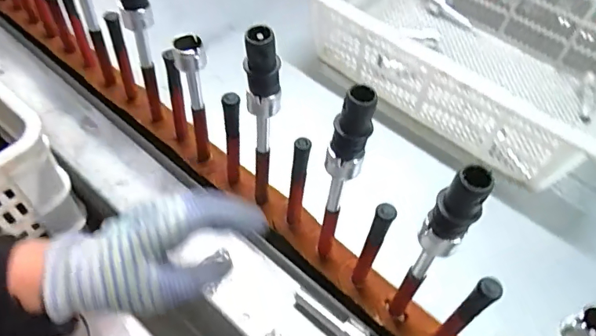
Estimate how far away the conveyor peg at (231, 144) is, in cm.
54.3
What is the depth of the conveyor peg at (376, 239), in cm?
46.2
